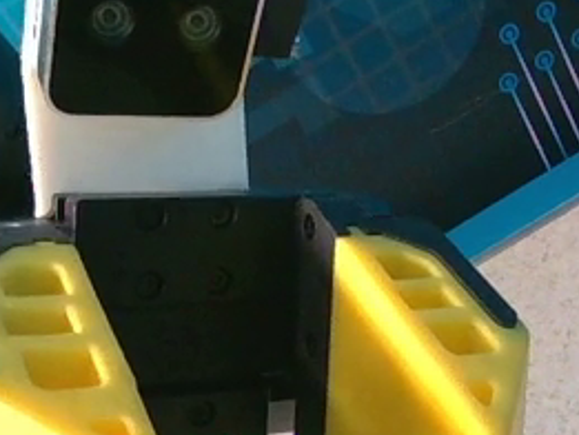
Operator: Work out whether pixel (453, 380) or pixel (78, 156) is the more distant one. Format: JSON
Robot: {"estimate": "pixel (78, 156)"}
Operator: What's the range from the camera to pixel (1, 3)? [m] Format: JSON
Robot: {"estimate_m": 0.658}
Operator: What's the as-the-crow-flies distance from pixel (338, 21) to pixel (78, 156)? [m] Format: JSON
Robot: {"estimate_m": 0.573}
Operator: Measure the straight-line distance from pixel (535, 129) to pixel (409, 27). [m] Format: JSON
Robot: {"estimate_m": 0.159}
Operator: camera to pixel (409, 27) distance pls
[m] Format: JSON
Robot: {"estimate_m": 0.744}
